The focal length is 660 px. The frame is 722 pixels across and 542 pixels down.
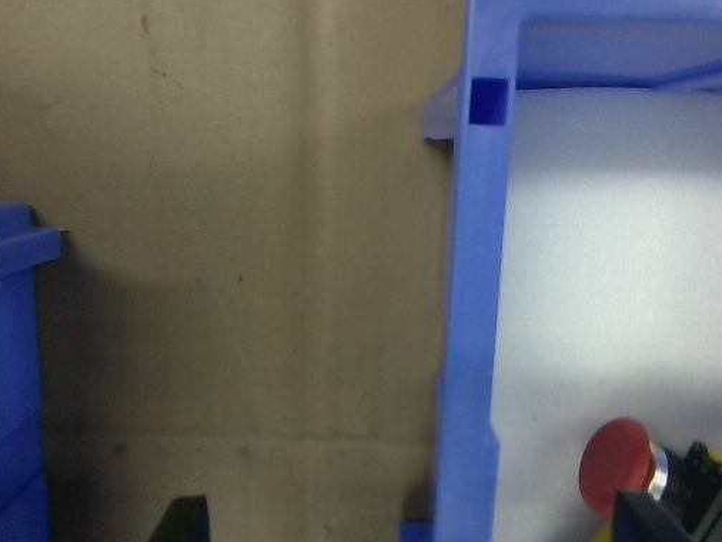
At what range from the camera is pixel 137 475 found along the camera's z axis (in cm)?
31.5

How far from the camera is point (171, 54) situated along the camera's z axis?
0.920 feet

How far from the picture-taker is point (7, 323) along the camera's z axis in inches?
10.78

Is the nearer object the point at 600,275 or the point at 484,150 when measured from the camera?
the point at 484,150

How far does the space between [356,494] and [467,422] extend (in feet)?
0.538

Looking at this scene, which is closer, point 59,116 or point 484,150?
point 484,150

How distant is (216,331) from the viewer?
302mm

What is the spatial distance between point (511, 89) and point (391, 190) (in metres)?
0.140

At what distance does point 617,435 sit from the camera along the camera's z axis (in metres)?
0.277

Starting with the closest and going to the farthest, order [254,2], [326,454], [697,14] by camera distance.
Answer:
[697,14] → [254,2] → [326,454]

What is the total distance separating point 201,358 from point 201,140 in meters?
0.099

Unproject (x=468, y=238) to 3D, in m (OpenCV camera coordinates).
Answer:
(0.026, -0.008, 0.158)

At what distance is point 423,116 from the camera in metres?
0.277

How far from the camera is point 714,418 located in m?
0.289

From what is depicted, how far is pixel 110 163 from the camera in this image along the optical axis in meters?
0.289

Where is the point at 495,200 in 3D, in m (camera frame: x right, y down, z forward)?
(0.032, -0.017, 0.156)

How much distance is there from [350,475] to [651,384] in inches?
5.60

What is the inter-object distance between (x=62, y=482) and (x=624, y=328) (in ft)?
0.884

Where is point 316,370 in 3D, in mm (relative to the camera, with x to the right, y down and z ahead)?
(-21, 46, 304)

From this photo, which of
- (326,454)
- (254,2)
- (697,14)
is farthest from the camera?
(326,454)

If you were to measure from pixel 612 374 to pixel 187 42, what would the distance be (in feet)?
0.762

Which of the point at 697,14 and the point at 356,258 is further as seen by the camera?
the point at 356,258

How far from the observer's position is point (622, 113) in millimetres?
270
